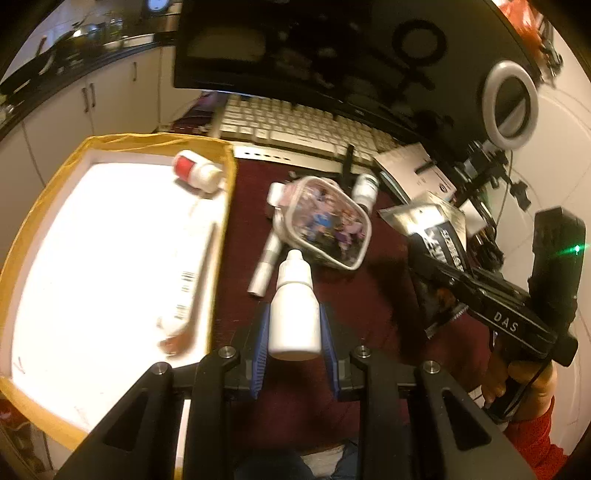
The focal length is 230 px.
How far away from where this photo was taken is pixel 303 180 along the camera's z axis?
0.191m

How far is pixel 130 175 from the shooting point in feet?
0.710

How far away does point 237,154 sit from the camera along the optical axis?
0.963 feet

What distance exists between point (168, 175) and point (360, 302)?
26.3 centimetres

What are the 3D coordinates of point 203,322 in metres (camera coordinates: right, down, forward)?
(-0.071, 0.057, 0.159)

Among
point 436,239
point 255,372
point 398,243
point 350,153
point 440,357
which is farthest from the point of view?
point 350,153

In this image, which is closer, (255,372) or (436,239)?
(255,372)

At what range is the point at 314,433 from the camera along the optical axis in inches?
5.40

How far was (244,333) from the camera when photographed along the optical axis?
9.2cm

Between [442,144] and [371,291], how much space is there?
452 millimetres

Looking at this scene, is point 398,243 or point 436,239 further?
point 398,243

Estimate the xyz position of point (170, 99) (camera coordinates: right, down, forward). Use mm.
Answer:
(-883, -1060, 1168)

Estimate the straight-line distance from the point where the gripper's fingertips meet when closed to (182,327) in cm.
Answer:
7.6

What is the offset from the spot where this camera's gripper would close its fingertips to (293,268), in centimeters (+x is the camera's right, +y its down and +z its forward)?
(0.0, -2.3, 0.2)

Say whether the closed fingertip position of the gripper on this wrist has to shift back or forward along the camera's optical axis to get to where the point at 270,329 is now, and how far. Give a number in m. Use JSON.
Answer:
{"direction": "back", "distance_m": 0.022}

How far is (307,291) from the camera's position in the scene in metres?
0.121

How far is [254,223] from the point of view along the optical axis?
0.778ft

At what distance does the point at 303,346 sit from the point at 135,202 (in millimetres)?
227

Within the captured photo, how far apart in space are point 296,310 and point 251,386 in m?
0.050

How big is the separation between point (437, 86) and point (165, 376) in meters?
0.547

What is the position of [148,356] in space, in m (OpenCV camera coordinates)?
(-0.111, 0.082, 0.132)

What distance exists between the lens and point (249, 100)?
0.329 meters

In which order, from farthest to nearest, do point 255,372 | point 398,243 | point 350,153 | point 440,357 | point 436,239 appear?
point 350,153 → point 398,243 → point 440,357 → point 436,239 → point 255,372

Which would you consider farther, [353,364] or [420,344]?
[420,344]

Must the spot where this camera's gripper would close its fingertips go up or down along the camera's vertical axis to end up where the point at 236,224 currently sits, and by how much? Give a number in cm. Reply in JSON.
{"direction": "up", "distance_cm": 6.0}

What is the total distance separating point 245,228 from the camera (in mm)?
231

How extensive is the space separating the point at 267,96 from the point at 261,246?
29.8cm
